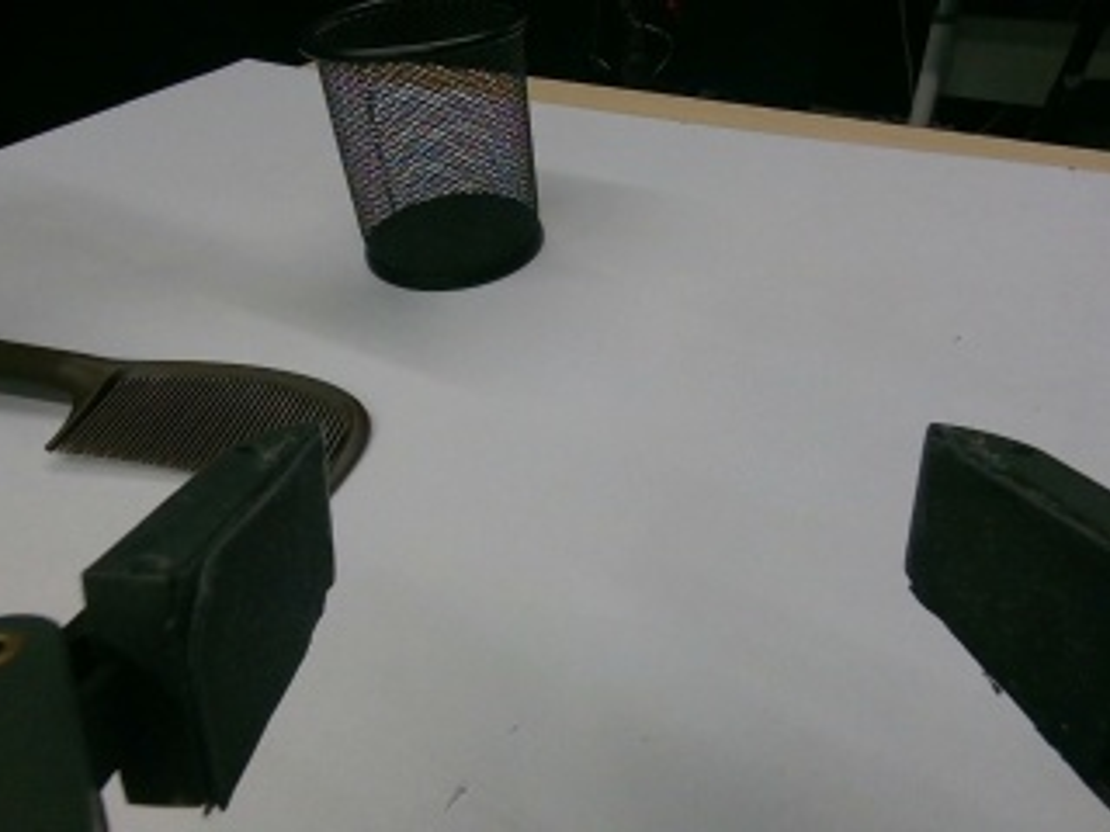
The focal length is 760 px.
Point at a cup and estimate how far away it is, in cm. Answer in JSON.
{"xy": [417, 60], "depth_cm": 26.1}
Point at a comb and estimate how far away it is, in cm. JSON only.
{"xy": [164, 414], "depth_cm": 26.2}
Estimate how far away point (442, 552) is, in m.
0.216
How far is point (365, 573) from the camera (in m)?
0.213
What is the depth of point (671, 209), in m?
0.364
